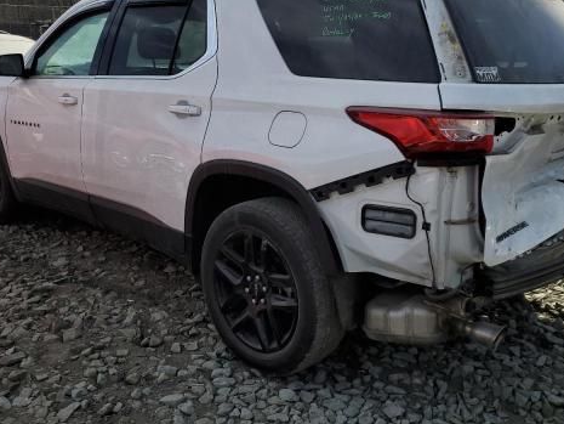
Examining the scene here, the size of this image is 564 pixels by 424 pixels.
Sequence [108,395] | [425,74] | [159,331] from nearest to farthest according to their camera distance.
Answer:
[425,74], [108,395], [159,331]

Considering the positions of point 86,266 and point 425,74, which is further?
point 86,266

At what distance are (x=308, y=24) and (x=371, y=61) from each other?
1.40 feet

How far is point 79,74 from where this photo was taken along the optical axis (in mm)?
4142

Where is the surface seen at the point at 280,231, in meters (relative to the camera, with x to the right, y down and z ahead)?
(-0.01, 0.09, 2.85)

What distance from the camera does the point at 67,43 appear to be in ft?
14.4

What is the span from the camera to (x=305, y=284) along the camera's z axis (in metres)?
2.80

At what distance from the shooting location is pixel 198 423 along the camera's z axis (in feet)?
9.22

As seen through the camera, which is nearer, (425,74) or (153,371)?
(425,74)

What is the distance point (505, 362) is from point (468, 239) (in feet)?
3.79

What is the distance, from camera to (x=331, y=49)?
275 centimetres

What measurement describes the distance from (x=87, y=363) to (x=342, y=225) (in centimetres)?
158

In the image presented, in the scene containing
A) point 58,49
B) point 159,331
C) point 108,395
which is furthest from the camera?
point 58,49

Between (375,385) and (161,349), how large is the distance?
1.15 meters

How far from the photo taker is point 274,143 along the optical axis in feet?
9.25

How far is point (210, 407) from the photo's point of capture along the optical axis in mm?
2927

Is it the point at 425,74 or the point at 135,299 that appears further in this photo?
the point at 135,299

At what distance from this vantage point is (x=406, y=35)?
2532 millimetres

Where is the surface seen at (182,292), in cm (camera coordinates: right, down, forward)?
(-64, 51, 411)

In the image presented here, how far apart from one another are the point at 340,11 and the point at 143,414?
2.00m

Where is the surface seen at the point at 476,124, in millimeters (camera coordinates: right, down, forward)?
(725, -326, 2348)

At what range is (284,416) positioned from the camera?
2.86 metres

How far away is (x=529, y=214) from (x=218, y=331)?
1.64 meters
